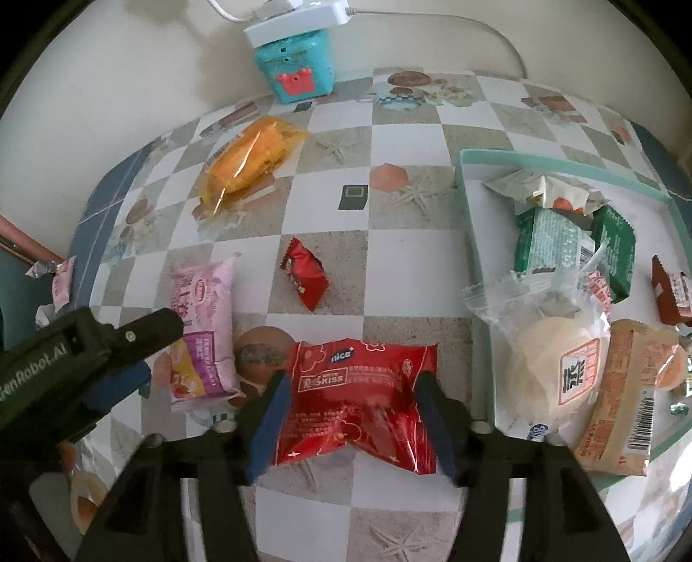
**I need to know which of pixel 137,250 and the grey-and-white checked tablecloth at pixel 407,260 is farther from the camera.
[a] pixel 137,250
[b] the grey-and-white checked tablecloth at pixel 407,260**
a

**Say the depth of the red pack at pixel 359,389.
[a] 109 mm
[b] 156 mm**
a

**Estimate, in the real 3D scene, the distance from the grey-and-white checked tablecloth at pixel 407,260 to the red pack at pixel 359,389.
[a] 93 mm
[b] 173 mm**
a

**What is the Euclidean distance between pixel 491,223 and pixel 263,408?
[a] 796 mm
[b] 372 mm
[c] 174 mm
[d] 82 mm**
c

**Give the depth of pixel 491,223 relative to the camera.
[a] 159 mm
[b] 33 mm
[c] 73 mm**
a

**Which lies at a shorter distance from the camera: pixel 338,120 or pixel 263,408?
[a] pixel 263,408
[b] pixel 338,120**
a

